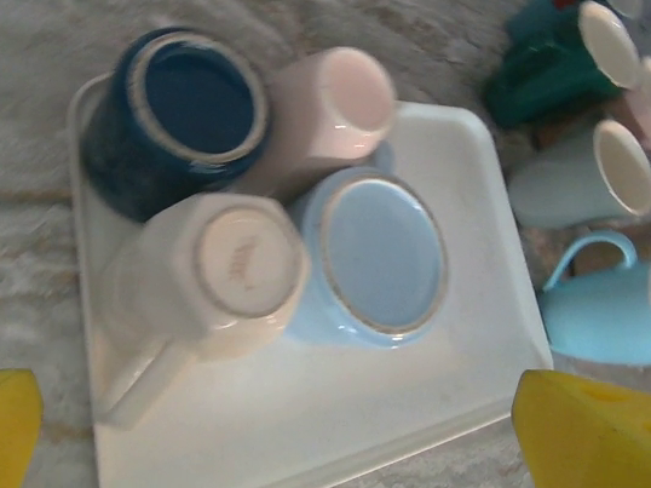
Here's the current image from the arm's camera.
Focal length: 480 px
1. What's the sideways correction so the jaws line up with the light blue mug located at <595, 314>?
26.1 cm to the right
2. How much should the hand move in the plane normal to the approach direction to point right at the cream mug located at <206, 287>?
2.6 cm to the left, 3.0 cm down
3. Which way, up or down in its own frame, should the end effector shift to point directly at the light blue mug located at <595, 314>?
Down
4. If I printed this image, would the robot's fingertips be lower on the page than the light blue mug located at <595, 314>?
Yes
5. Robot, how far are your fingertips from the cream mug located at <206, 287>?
Approximately 9.3 cm
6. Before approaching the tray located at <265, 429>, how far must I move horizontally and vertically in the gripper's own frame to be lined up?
0.5 cm to the left, 17.1 cm down
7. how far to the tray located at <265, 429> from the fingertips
Approximately 22.0 cm
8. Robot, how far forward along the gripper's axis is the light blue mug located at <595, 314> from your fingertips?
Approximately 24.6 cm
